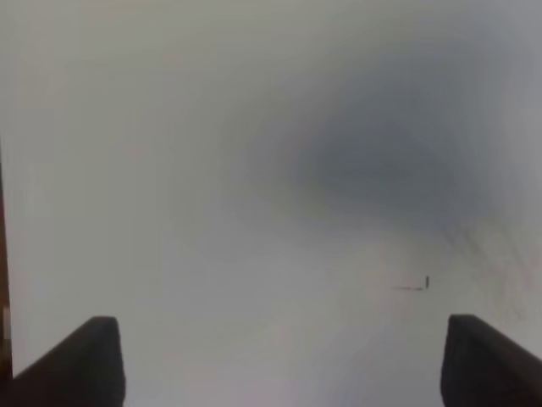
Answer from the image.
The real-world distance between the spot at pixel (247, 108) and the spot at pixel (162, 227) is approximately 104 mm.
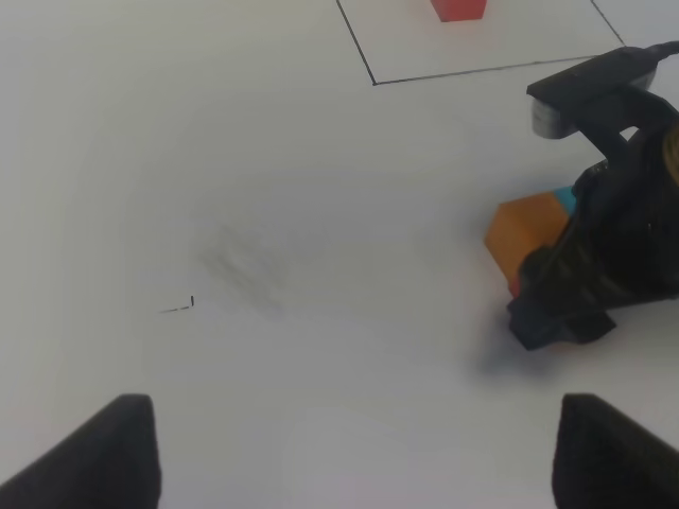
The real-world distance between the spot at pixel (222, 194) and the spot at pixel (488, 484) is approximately 244 mm.
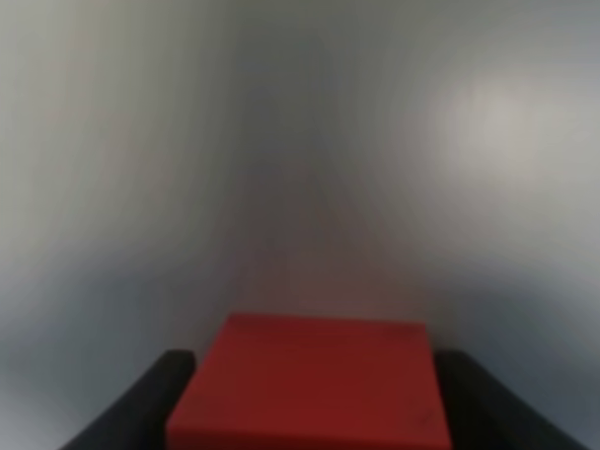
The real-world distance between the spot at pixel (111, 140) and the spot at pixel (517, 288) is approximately 82 mm.
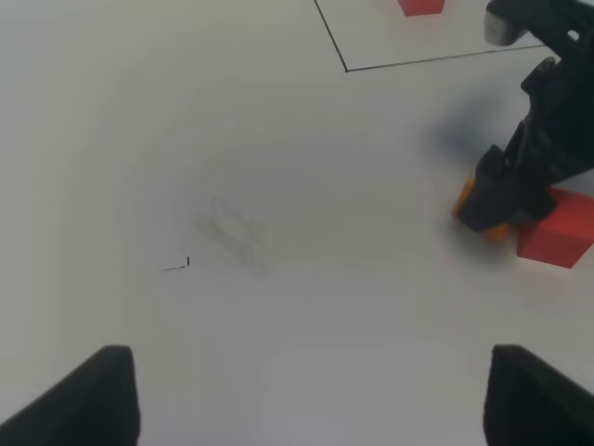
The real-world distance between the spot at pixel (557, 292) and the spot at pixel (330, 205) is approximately 168 mm.
